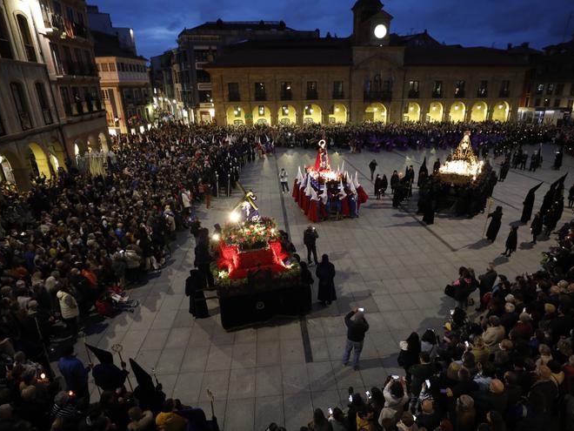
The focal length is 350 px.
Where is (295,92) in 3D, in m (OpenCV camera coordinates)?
(1.13, -15.40, 44.38)

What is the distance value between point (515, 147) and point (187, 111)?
4922 centimetres

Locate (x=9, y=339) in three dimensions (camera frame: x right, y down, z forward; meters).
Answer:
(-5.08, 2.27, 6.80)

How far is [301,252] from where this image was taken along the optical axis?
1242 centimetres

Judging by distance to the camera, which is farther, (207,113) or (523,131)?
(207,113)

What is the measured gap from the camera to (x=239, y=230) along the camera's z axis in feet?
30.4

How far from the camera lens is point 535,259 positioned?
11.3 m

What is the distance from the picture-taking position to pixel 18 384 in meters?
5.73

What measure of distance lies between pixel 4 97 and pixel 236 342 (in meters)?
16.7

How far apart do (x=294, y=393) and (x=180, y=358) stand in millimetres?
2681

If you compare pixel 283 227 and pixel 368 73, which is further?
pixel 368 73

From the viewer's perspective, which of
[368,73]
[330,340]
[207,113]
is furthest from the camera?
[207,113]

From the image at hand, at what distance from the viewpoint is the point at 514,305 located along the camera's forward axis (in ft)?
21.6

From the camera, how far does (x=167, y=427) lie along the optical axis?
16.4 feet

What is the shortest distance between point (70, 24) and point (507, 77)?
1952 inches

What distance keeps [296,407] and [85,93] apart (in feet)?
90.3

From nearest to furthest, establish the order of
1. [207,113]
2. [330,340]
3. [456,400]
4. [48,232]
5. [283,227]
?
[456,400]
[330,340]
[48,232]
[283,227]
[207,113]

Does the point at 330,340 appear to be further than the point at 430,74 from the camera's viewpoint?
No

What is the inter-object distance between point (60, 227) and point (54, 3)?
1905 cm

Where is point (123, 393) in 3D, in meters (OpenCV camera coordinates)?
(-2.53, 2.77, 5.65)

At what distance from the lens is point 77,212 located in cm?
1343

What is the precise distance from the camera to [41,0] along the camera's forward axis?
67.7ft

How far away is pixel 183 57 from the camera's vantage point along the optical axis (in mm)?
56763
